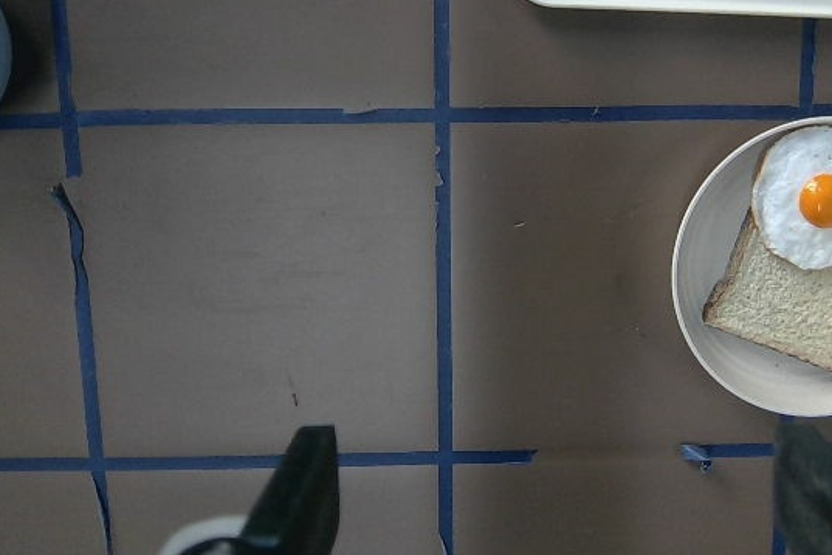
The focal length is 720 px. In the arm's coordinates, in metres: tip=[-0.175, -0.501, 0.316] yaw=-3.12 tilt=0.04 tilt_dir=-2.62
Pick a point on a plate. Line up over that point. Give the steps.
Plate: pixel (776, 383)
Going straight down, the gripper lands at: (497, 228)
Gap right in the picture ≈ 0.186 m
Gap up in the picture ≈ -0.109 m
Picture right, in the arm's axes = (cos(yaw), sin(yaw)) = (cos(-3.12), sin(-3.12)) = (-1.000, -0.022)
Picture up, in the arm's axes = (-sin(yaw), cos(yaw)) = (0.022, -1.000)
Move = gap right · picture right + gap up · picture up = 0.186 · (-1.000, -0.022) + (-0.109) · (0.022, -1.000) = (-0.188, 0.105) m
Target = tip + move = (-0.175, -0.501) + (-0.188, 0.105) = (-0.363, -0.396) m
Distance to move = √((-0.188)² + 0.105²) = 0.215 m
Lined up before moving (within 0.02 m)? 0.215 ≥ 0.02, so no
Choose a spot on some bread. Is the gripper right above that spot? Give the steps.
Bread: pixel (828, 318)
Going straight down, the gripper lands at: (497, 228)
Gap right in the picture ≈ 0.217 m
Gap up in the picture ≈ -0.063 m
Picture right, in the arm's axes = (cos(yaw), sin(yaw)) = (cos(-3.12), sin(-3.12)) = (-1.000, -0.022)
Picture up, in the arm's axes = (-sin(yaw), cos(yaw)) = (0.022, -1.000)
Move = gap right · picture right + gap up · picture up = 0.217 · (-1.000, -0.022) + (-0.063) · (0.022, -1.000) = (-0.218, 0.058) m
Target = tip + move = (-0.175, -0.501) + (-0.218, 0.058) = (-0.393, -0.443) m
Distance to move = √((-0.218)² + 0.058²) = 0.226 m
Lined up (within 0.02 m)? 0.226 ≥ 0.02, so no
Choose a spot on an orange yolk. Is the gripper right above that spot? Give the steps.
Orange yolk: pixel (825, 197)
Going straight down, the gripper lands at: (497, 228)
Gap right in the picture ≈ 0.202 m
Gap up in the picture ≈ 0.020 m
Picture right, in the arm's axes = (cos(yaw), sin(yaw)) = (cos(-3.12), sin(-3.12)) = (-1.000, -0.022)
Picture up, in the arm's axes = (-sin(yaw), cos(yaw)) = (0.022, -1.000)
Move = gap right · picture right + gap up · picture up = 0.202 · (-1.000, -0.022) + 0.020 · (0.022, -1.000) = (-0.202, -0.024) m
Target = tip + move = (-0.175, -0.501) + (-0.202, -0.024) = (-0.377, -0.525) m
Distance to move = √((-0.202)² + (-0.024)²) = 0.203 m
Lined up (within 0.02 m)? 0.203 ≥ 0.02, so no
